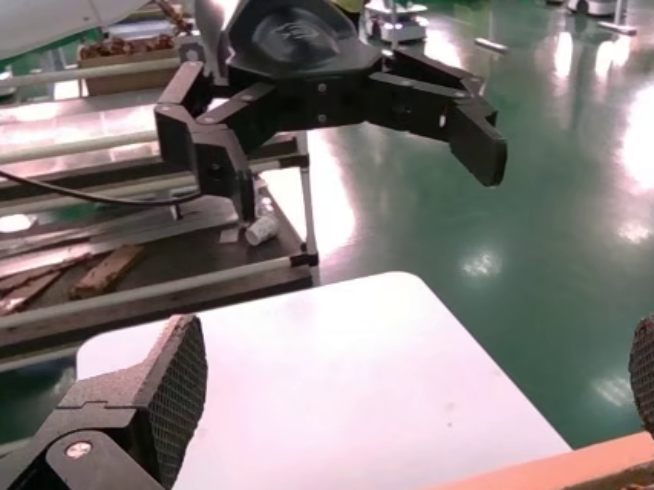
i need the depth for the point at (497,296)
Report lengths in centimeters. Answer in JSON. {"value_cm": 221.0}
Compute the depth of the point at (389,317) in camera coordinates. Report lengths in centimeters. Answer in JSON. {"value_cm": 100.9}
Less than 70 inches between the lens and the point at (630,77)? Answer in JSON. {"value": false}
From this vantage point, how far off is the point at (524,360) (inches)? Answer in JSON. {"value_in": 75.2}
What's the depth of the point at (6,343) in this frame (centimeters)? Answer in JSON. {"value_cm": 150.7}
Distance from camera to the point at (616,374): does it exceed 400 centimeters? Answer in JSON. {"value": false}
